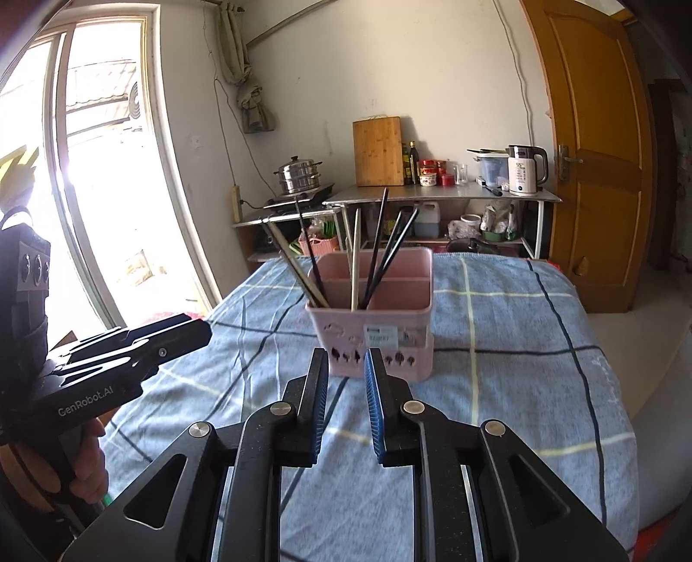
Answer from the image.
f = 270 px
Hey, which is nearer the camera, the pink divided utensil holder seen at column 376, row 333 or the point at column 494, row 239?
pink divided utensil holder seen at column 376, row 333
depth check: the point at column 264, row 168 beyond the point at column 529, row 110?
Yep
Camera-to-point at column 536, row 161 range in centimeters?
87.6
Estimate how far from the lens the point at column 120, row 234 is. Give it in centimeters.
252.3
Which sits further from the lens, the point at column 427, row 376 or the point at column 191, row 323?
point at column 427, row 376
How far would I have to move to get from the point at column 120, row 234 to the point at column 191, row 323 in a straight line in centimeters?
377.6
